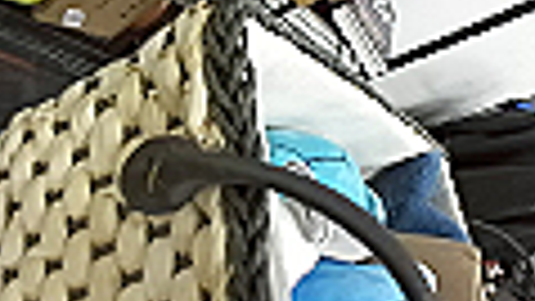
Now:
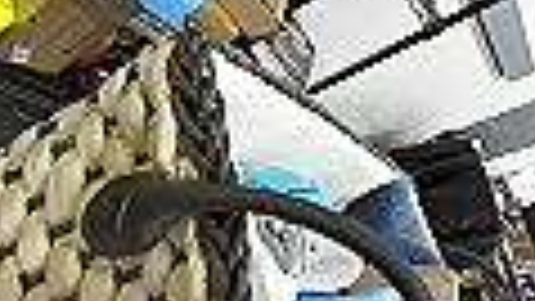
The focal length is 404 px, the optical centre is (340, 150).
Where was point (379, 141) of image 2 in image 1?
[432, 110]
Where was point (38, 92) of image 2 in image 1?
[92, 60]
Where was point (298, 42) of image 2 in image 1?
[380, 6]
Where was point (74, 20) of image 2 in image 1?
out of view
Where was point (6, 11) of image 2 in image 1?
out of view
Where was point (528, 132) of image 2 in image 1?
out of view
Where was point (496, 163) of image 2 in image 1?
out of view
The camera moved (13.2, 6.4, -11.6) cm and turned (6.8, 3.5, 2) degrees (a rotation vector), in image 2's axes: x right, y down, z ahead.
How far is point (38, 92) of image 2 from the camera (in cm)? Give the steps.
In image 1: (92, 60)
Lens distortion: small
Corrected for the turn = (92, 60) rotated by (-6.8, -3.5, -2) degrees = (59, 116)
Shift in y = 116 - 92 = 24 px
Pixels from centre = 116 - 150 = -34 px
Depth = (focal length * move down - pixels from centre * move ahead) / shift = (404 * 6.4 - (-34) * (-11.6)) / 24 = (2585.6 - 394.4) / 24 = 2191.2 / 24 = 91.3 cm
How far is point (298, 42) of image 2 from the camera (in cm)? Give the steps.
In image 1: (380, 6)
Lens distortion: small
Corrected for the turn = (380, 6) rotated by (-6.8, -3.5, -2) degrees = (350, 58)
Shift in x = 350 - 298 = 52 px
Pixels from centre = 350 - 340 = 10 px
Depth = (focal length * move right - pixels from centre * move ahead) / shift = (404 * 13.2 - 10 * (-11.6)) / 52 = (5332.8 - (-116)) / 52 = 5448.8 / 52 = 104.8 cm
